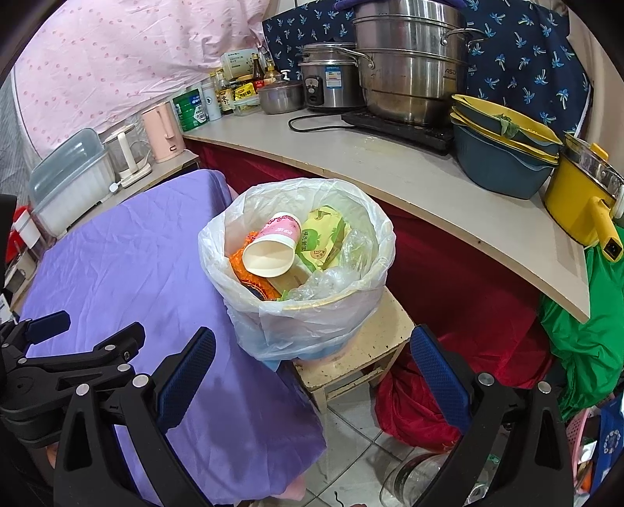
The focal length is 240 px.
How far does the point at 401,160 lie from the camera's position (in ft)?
1.352

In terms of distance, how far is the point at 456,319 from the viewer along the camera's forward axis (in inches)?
18.70

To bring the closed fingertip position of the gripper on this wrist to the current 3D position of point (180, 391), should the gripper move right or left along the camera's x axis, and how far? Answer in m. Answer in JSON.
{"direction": "left", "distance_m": 0.051}

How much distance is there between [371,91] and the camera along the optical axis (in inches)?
17.59

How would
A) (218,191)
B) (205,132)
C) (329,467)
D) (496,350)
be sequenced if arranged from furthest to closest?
(205,132)
(329,467)
(218,191)
(496,350)

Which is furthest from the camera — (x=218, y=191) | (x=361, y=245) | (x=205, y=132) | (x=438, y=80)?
(x=205, y=132)

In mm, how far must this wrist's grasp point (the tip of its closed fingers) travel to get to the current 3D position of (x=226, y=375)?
153

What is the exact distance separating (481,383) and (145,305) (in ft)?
1.214

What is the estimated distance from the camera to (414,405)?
61.7 cm

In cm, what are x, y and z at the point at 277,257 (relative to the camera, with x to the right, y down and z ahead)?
(-4.7, -0.6, 31.1)

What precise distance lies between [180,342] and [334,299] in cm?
18.6

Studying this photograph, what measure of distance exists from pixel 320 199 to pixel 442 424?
738 millimetres

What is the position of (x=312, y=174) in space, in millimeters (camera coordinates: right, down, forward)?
(-3, -173, 455)

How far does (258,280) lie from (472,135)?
0.411m

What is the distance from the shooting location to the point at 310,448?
9.40 inches

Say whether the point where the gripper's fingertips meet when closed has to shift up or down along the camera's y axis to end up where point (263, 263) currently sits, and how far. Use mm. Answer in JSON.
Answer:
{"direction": "up", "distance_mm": 34}

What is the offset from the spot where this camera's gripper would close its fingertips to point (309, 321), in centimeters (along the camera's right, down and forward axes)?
(-0.6, 2.4, 11.1)

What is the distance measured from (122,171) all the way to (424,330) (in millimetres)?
1066

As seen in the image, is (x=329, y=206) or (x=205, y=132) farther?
(x=205, y=132)

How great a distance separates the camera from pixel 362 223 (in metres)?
0.378

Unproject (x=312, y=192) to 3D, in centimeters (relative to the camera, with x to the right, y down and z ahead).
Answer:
(-0.2, -11.8, 39.9)

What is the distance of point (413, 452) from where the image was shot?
2.053ft

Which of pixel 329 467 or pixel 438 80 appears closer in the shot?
pixel 438 80

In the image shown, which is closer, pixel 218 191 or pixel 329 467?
pixel 218 191

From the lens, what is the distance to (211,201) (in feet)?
1.499

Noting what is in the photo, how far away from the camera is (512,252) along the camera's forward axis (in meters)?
0.238

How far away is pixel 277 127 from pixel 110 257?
1.864 ft
